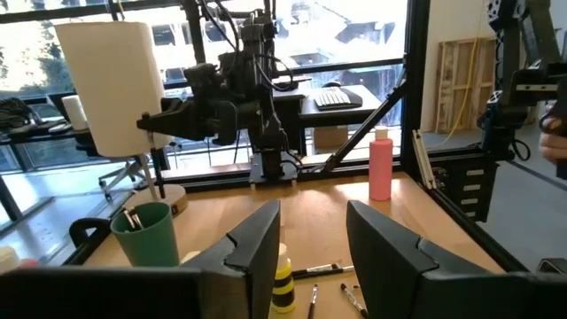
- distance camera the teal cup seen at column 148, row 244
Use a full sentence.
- The teal cup seen at column 148, row 244 appears at a camera distance of 41.2 cm.
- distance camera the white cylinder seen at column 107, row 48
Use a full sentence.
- The white cylinder seen at column 107, row 48 appears at a camera distance of 50.2 cm.
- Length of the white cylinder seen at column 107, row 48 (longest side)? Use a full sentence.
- Along its longest axis, the white cylinder seen at column 107, row 48 measures 24.4 cm.
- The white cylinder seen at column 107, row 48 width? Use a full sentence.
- The breadth of the white cylinder seen at column 107, row 48 is about 14.8 cm.
